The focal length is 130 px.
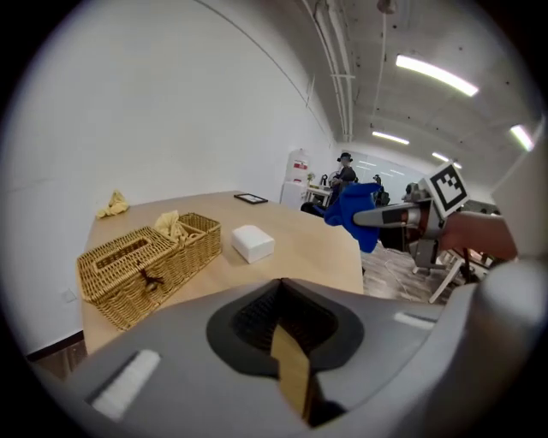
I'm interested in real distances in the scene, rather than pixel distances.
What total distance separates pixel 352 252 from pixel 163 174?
1.019 meters

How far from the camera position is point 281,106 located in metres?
1.203

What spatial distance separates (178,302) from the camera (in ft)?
0.582

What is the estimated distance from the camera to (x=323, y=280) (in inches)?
11.84

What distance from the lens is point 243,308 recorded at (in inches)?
2.38

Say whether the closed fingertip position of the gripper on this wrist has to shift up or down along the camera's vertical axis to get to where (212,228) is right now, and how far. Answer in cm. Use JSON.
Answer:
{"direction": "up", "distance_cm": 2.9}

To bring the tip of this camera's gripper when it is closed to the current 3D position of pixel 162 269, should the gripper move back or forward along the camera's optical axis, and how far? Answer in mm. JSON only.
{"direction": "forward", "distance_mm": 54}

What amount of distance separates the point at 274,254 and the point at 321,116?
10.664 feet

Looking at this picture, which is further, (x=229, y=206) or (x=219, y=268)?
(x=229, y=206)

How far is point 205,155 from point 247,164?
43.1cm

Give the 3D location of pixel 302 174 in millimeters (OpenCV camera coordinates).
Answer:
(395, -631, 1746)

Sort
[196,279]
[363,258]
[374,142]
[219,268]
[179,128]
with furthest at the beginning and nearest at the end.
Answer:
[374,142]
[363,258]
[179,128]
[219,268]
[196,279]

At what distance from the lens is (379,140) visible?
144.41 inches

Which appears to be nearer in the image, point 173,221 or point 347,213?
point 347,213

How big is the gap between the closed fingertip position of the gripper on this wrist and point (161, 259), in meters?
0.196

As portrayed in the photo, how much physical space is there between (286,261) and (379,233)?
0.244 meters

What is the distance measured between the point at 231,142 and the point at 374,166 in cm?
529.2

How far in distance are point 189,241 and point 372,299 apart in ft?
0.891

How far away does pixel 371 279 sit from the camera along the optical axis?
1.318 m

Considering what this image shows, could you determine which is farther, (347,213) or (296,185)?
(296,185)

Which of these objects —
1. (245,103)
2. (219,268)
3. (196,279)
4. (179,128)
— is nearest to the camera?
(196,279)

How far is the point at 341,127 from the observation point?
375.5 cm

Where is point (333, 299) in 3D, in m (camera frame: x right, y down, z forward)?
(0.033, 0.047, 0.063)

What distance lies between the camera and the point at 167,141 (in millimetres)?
528

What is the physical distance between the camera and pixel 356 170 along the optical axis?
433.6 centimetres

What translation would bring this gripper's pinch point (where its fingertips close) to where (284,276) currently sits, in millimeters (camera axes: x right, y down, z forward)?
(16, 89, 188)

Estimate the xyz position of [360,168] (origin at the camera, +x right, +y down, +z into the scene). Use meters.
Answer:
(3.288, -1.916, 4.259)
